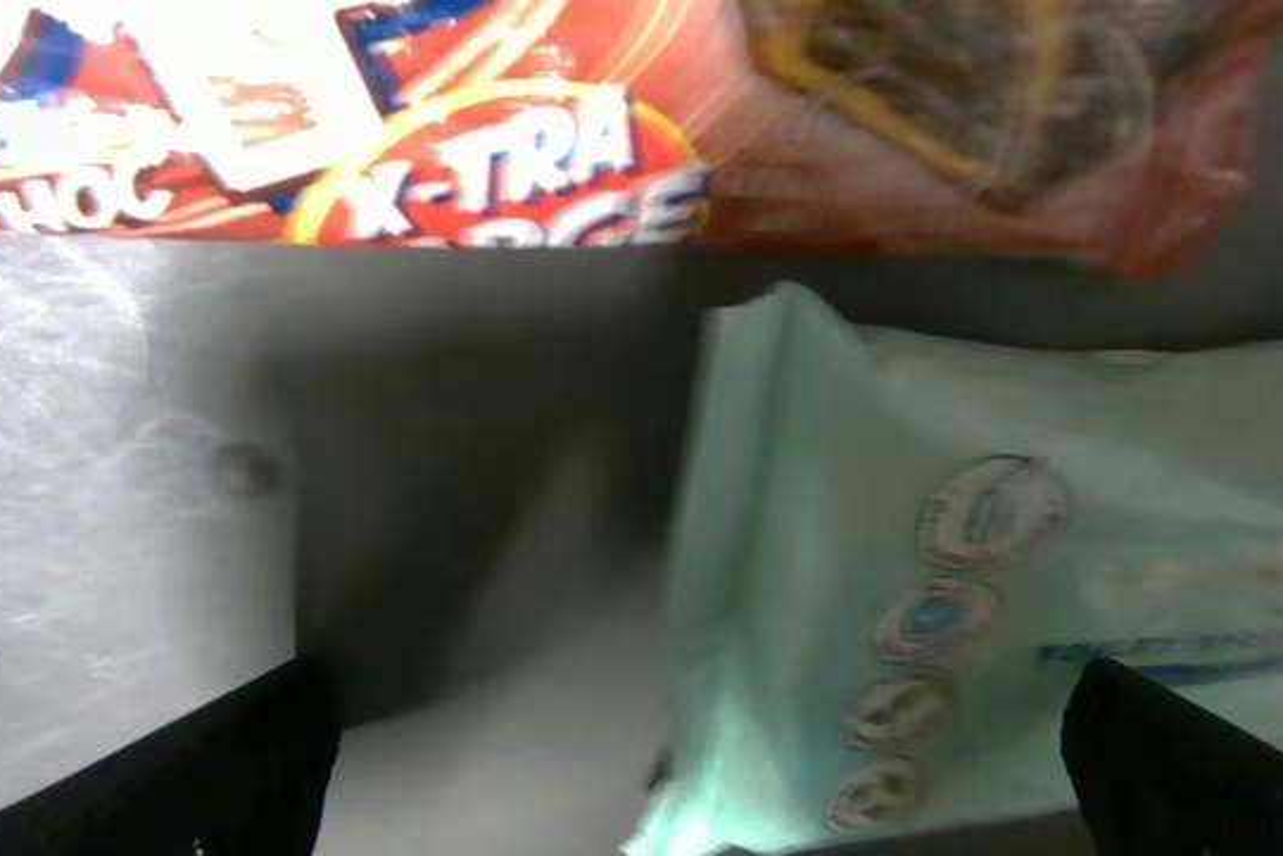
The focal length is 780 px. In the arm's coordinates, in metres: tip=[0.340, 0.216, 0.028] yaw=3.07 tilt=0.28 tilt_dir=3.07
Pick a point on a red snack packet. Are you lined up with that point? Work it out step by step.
Red snack packet: at (1001, 127)
Spot straight below the gripper: (684, 701)
Error right in the picture ≈ 0.025 m
Error up in the picture ≈ 0.066 m
Picture right, in the arm's axes = (cos(yaw), sin(yaw)) = (cos(3.07), sin(3.07)) = (-0.997, 0.072)
Picture up, in the arm's axes = (-sin(yaw), cos(yaw)) = (-0.072, -0.997)
Move = error right × picture right + error up × picture up = 0.025 × (-0.997, 0.072) + 0.066 × (-0.072, -0.997) = (-0.030, -0.064) m
New position = tip + move = (0.340, 0.216) + (-0.030, -0.064) = (0.310, 0.152) m
Distance to move = √((-0.030)² + (-0.064)²) = 0.071 m
Lined up (within 0.02 m)? 0.071 ≥ 0.02, so no
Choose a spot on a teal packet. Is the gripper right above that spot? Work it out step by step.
Teal packet: at (984, 514)
Spot straight below the gripper: (684, 701)
Error right in the picture ≈ 0.025 m
Error up in the picture ≈ 0.033 m
Picture right, in the arm's axes = (cos(yaw), sin(yaw)) = (cos(3.07), sin(3.07)) = (-0.997, 0.072)
Picture up, in the arm's axes = (-sin(yaw), cos(yaw)) = (-0.072, -0.997)
Move = error right × picture right + error up × picture up = 0.025 × (-0.997, 0.072) + 0.033 × (-0.072, -0.997) = (-0.027, -0.031) m
New position = tip + move = (0.340, 0.216) + (-0.027, -0.031) = (0.313, 0.185) m
Distance to move = √((-0.027)² + (-0.031)²) = 0.041 m
Lined up (within 0.02 m)? 0.041 ≥ 0.02, so no
